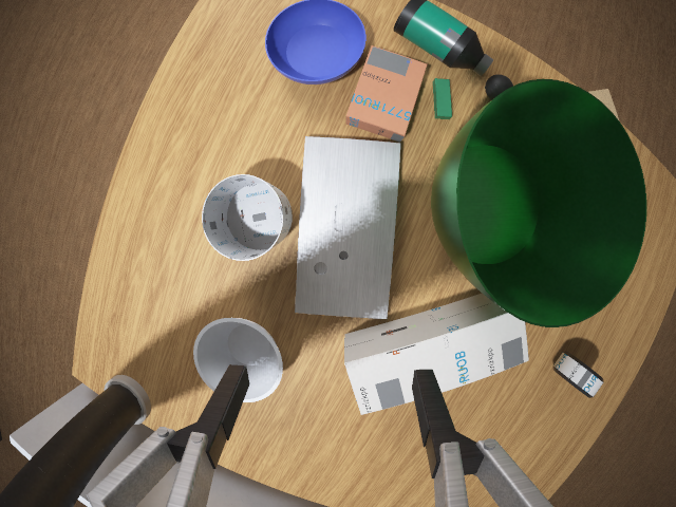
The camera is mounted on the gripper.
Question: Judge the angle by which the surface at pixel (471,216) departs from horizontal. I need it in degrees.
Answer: 0

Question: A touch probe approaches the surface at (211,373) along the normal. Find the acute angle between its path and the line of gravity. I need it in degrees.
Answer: 70

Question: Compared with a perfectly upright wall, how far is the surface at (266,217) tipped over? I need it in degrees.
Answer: 90

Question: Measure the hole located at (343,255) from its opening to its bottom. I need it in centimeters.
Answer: 1.5

